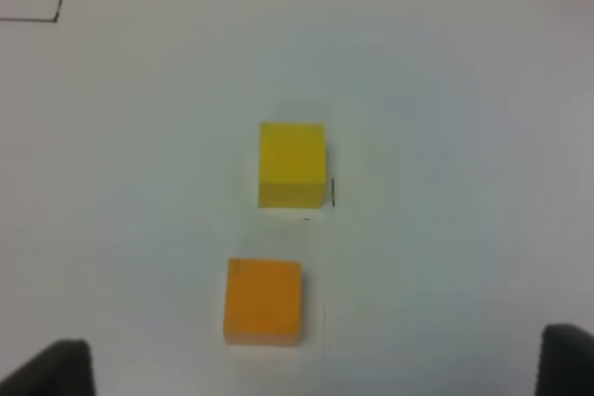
Is the orange block on the gripper's line, within 2 inches? No
In a straight line, how far is the yellow cube from the fingertips? I need it in inches. Number only. 9.8
What is the forward (approach-axis) distance from the jaw tips to the orange block? I need it in inches. Number only. 7.2
